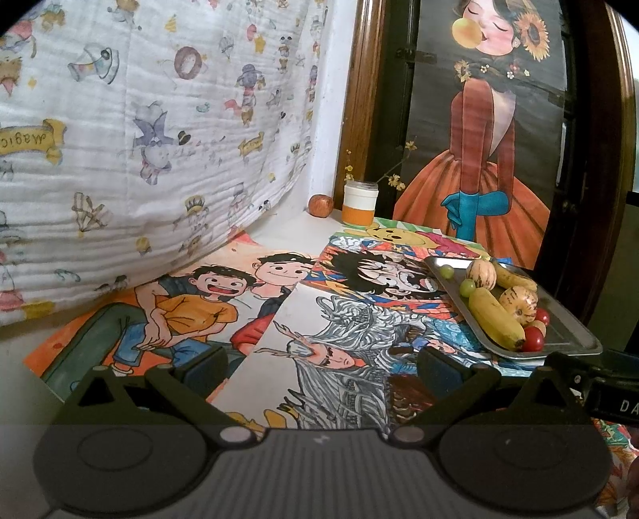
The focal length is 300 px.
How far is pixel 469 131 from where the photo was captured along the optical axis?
2.753 feet

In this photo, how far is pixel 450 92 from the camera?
0.803 m

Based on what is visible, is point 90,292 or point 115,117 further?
point 90,292

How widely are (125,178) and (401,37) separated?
3.443ft

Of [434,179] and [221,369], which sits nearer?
[221,369]

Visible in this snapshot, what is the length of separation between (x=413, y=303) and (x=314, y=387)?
0.676 ft

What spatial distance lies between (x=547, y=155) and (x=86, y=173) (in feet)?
4.062

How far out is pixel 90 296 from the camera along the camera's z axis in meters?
0.192

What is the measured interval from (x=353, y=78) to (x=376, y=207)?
460 millimetres

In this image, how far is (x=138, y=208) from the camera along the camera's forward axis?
21.5 cm

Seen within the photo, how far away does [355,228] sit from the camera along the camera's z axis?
0.709m

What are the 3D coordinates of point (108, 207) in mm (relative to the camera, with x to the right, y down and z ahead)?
(-168, -55, 184)

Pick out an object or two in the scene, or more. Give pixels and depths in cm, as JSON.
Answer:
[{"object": "metal tray", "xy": [567, 331], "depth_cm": 30.6}, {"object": "apple", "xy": [320, 205], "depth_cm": 74.3}, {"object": "patterned white cloth", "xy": [140, 140], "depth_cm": 19.6}]

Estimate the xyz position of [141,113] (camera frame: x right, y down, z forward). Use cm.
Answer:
(-15.1, -13.7, 18.6)

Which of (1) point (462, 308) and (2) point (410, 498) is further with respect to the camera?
(1) point (462, 308)

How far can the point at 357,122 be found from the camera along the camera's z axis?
0.721m

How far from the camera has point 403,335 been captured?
0.280 meters

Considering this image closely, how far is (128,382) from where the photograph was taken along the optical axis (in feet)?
0.246
